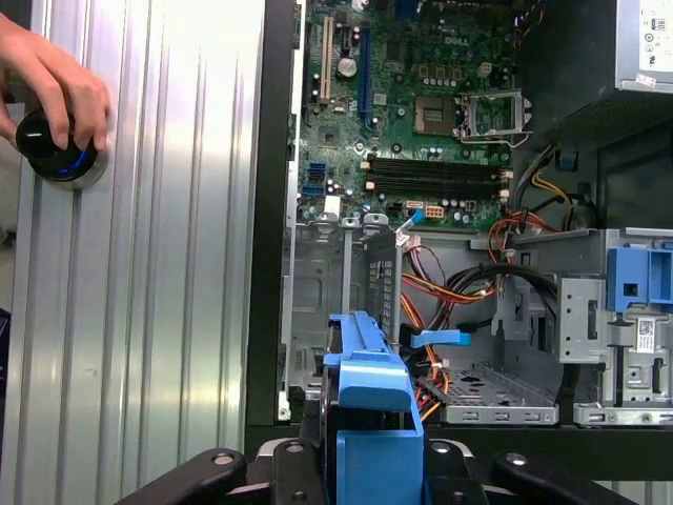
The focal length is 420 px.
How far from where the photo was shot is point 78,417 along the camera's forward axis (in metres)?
0.422

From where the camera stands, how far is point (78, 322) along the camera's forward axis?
42.4 cm

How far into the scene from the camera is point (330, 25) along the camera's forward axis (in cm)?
42.2

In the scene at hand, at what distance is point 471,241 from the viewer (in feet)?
1.450

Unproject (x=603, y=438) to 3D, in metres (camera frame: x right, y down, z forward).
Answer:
(0.184, 0.124, 0.283)

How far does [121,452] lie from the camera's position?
0.426 m

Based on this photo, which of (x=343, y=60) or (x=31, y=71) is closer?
(x=31, y=71)

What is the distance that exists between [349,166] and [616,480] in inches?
13.35

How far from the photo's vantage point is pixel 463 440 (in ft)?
0.898

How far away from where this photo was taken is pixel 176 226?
0.435 m

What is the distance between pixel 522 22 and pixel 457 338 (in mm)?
371

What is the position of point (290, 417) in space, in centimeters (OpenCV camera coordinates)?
(-3.0, 10.4, 27.1)

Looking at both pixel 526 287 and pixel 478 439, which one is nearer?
pixel 478 439

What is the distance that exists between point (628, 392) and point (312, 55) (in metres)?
0.408

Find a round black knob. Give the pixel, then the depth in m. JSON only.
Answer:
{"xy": [54, 147], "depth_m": 0.380}

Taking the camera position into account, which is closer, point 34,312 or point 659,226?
point 659,226

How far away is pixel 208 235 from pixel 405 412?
0.365 m

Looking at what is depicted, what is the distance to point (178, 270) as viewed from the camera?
435 mm
